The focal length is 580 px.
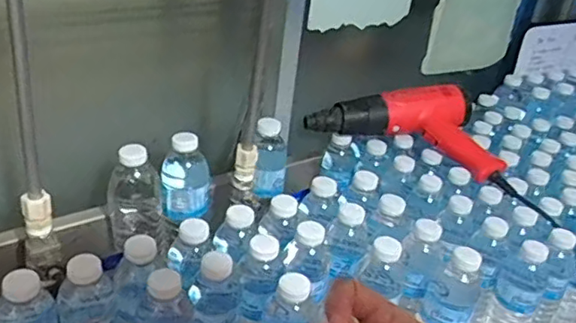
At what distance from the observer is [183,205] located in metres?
0.72

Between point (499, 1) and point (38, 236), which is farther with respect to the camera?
point (499, 1)

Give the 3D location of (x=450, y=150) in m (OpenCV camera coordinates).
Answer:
(0.248, -0.017, 0.885)

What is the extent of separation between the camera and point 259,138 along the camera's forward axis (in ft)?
2.53

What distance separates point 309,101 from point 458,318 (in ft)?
1.29

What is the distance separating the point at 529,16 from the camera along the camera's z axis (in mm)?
1082

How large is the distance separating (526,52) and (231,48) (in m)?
0.58

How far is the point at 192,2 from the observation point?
975 millimetres

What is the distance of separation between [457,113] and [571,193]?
0.664 feet

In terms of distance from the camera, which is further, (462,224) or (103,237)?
(462,224)

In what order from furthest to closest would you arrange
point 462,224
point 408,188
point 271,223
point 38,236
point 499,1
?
point 499,1, point 408,188, point 462,224, point 271,223, point 38,236

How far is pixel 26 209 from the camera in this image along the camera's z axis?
1.911ft

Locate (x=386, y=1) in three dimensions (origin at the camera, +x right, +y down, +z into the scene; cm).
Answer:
(18.4, -29.8, 108.0)

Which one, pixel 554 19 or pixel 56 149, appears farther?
pixel 554 19

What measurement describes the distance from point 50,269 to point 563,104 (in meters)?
0.95

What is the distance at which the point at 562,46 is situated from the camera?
1177 millimetres

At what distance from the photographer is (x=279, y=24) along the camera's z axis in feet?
2.66

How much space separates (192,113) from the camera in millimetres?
887

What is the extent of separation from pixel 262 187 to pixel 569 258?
417 mm

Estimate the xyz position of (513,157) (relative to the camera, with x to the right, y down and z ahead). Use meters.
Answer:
(0.363, -0.007, 0.932)

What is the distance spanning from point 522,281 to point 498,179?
0.14 m

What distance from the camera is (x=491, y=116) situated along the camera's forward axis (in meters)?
1.05

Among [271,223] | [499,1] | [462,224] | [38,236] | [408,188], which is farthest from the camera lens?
[499,1]
